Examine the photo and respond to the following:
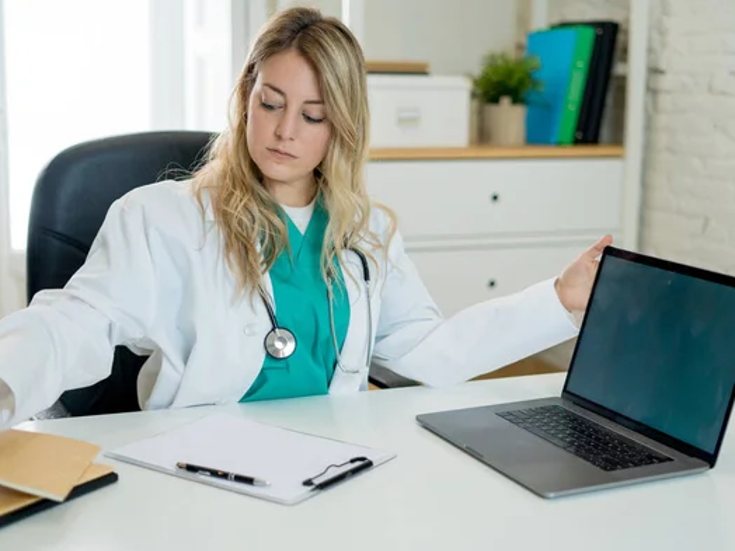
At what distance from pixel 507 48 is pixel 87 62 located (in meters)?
1.31

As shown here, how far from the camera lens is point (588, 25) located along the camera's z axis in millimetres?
2980

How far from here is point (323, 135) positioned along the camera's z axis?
1.54 metres

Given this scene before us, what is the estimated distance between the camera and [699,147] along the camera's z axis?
281cm

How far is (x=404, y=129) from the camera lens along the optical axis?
2.85m

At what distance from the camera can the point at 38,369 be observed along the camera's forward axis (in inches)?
47.8

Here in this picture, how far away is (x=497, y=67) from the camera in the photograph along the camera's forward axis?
10.0 ft

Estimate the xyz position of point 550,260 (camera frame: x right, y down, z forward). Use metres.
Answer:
(0.52, -0.04, 2.95)

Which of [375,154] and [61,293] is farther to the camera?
[375,154]

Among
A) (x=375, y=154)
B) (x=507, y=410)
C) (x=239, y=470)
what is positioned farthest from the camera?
(x=375, y=154)

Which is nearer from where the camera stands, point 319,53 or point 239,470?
point 239,470

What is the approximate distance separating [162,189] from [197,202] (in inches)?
2.2

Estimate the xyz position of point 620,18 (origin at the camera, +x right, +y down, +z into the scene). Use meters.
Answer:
(0.76, -0.77, 3.13)

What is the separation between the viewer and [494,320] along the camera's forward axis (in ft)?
5.12

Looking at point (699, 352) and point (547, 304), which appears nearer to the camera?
point (699, 352)

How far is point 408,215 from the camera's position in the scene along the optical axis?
9.07 feet

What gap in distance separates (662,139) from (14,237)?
1.87 m

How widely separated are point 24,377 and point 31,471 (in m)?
0.17

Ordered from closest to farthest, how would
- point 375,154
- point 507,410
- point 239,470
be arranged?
point 239,470, point 507,410, point 375,154

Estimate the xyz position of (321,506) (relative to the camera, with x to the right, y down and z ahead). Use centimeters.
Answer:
(-5, 23, 105)

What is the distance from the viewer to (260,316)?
1.49 meters

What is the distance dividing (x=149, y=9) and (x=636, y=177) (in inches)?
59.2

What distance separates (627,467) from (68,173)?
99 cm
